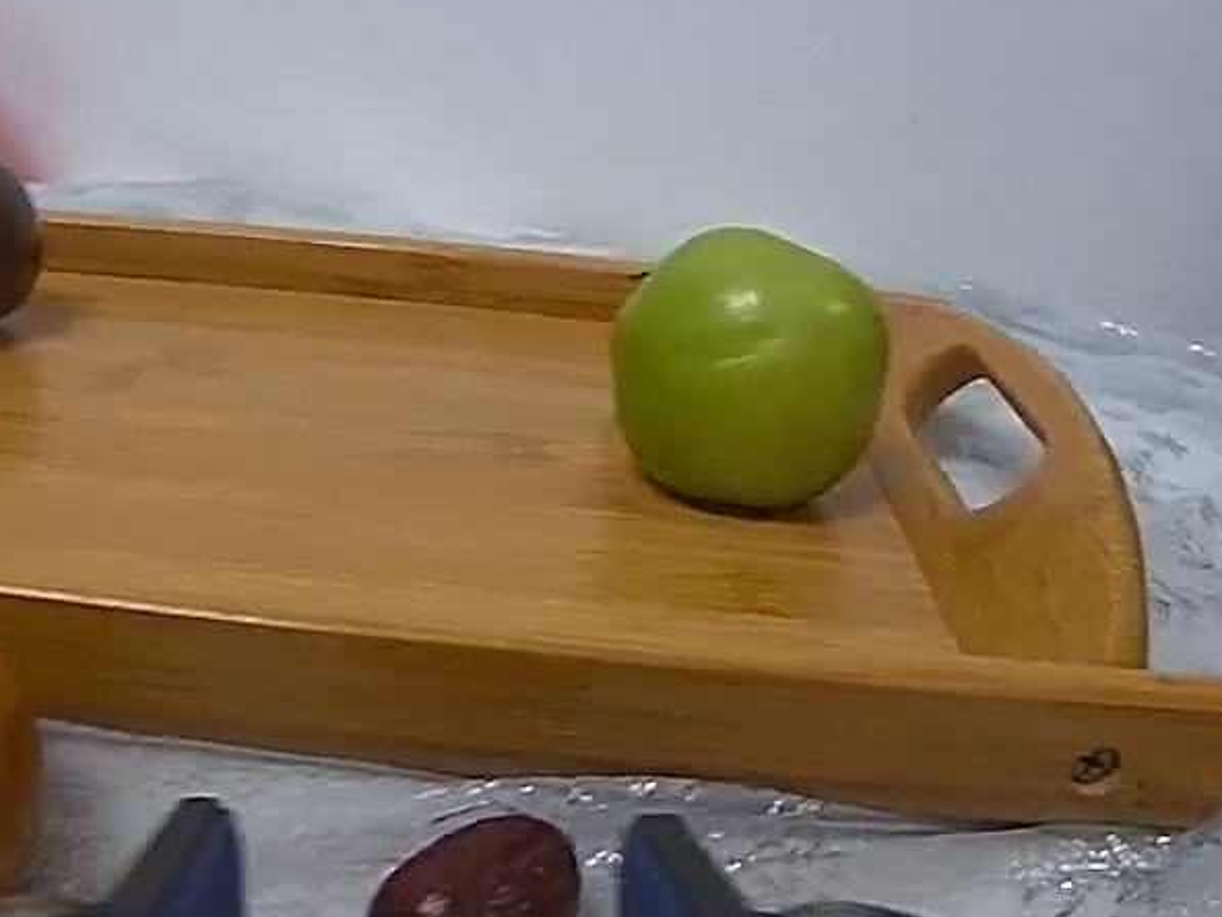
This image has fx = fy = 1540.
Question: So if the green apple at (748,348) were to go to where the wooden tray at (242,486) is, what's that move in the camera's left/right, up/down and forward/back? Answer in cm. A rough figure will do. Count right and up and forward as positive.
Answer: -10, -3, 1

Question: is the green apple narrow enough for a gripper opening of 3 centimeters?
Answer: No

